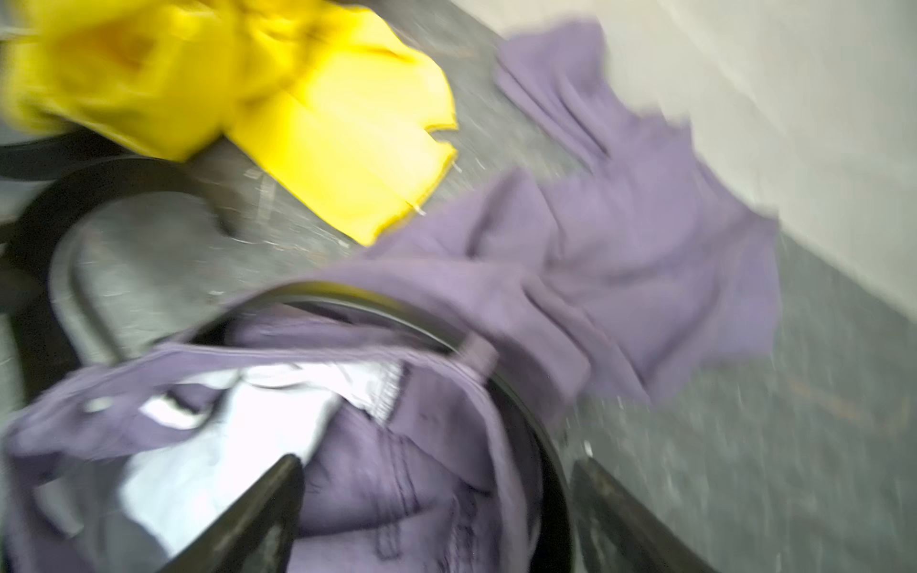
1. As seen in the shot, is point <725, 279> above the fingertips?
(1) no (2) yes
2
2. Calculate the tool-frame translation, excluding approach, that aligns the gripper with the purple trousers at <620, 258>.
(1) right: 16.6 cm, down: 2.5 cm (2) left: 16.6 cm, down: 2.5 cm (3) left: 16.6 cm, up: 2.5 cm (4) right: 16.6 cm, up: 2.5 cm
1
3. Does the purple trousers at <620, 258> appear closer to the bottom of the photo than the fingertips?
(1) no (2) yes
1
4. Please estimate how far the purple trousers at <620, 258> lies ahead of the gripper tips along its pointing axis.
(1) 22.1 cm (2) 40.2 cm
1
